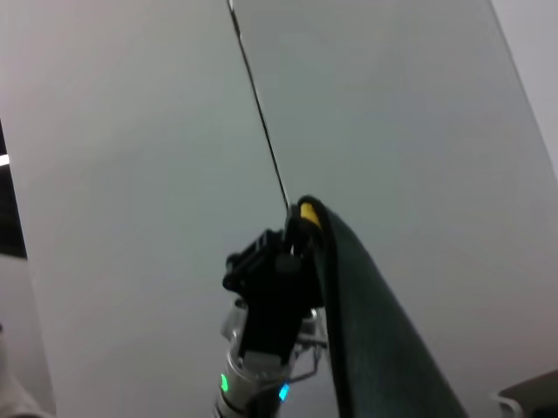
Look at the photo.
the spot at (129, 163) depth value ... 773 mm.
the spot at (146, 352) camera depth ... 731 mm.
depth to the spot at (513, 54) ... 796 mm.
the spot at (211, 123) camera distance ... 778 mm.
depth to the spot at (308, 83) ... 785 mm.
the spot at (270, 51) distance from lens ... 793 mm.
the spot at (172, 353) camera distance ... 729 mm.
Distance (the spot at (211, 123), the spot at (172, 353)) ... 332 mm.
